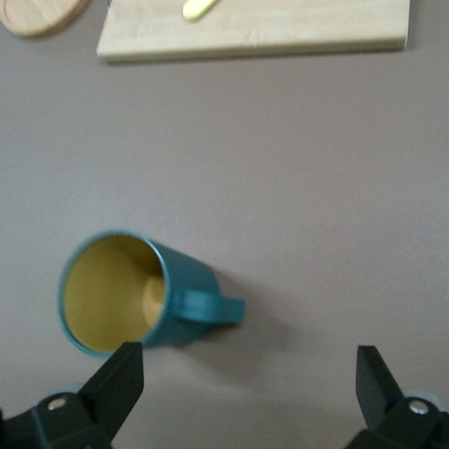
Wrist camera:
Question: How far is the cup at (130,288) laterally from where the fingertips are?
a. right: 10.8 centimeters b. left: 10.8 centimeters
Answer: b. left: 10.8 centimeters

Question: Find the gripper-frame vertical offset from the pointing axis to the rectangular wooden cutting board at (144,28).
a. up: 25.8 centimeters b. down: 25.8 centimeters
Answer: a. up: 25.8 centimeters

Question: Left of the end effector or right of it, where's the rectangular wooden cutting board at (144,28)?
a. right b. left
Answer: b. left

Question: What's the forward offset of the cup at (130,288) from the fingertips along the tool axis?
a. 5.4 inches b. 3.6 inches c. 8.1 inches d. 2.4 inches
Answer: a. 5.4 inches

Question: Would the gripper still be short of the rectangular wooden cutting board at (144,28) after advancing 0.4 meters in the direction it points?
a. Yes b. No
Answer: b. No

